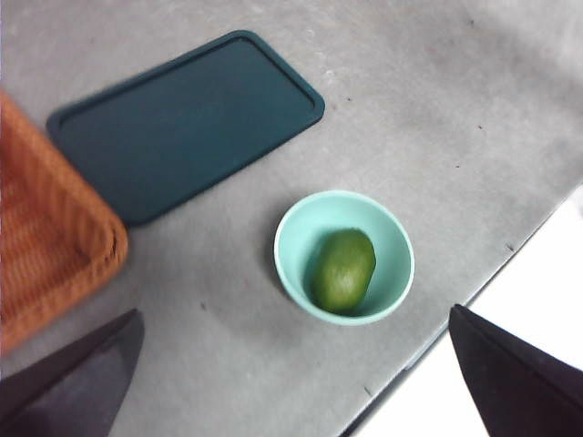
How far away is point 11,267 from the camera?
354 millimetres

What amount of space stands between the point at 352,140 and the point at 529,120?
0.247 m

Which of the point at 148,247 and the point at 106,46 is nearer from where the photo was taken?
the point at 148,247

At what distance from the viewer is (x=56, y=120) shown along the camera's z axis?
1.423 feet

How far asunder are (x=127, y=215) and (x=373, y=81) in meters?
0.343

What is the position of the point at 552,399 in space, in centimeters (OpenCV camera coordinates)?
(4.8, 3.4, 7.8)

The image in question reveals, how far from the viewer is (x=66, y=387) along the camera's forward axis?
0.286 feet

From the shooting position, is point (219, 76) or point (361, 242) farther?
point (219, 76)

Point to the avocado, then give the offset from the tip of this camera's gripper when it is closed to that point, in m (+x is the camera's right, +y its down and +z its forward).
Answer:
(342, 269), offset (0.037, 0.014, 0.228)

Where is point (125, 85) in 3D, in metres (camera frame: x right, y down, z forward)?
(-0.196, -0.152, 0.470)

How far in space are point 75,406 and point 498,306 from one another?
16.23 inches

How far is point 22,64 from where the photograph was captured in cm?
46.9

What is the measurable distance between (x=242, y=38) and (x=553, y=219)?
43.5 cm

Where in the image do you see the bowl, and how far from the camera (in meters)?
(297, 231), 0.385 meters

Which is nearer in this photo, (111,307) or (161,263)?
(111,307)

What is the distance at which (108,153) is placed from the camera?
42.7 cm

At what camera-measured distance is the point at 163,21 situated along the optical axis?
0.532 meters

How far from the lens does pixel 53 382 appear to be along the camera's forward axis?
83 mm

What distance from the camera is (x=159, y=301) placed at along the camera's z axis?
1.207 feet
